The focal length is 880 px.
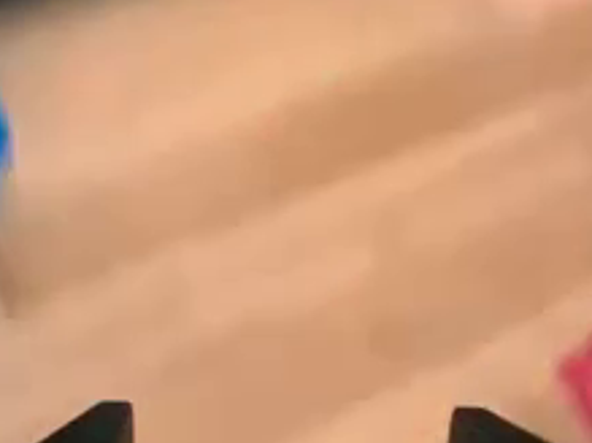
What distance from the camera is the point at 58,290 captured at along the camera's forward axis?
13.77 inches

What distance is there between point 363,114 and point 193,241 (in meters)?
0.112

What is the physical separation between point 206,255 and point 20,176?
0.087 m

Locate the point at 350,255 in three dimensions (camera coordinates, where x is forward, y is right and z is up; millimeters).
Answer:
(394, 23, -16)

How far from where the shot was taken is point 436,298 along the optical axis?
1.293ft

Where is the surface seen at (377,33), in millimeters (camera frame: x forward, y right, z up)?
(461, 39, 95)

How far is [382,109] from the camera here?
43.8 centimetres

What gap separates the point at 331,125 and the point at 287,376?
13.0 centimetres

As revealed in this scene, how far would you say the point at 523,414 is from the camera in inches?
14.86

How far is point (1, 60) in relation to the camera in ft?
1.300

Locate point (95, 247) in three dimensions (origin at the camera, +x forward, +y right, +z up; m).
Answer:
(0.364, -0.085, -0.011)

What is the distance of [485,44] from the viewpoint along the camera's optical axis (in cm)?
47.7

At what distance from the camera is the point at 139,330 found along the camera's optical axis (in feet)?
1.149

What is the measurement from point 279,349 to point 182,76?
0.464 feet

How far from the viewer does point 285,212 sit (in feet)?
1.298

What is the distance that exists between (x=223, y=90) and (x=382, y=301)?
4.93 inches

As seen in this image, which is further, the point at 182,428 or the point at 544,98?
the point at 544,98

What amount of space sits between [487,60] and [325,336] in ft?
0.609

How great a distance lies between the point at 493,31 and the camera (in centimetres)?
48.2

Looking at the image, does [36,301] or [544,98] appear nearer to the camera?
[36,301]
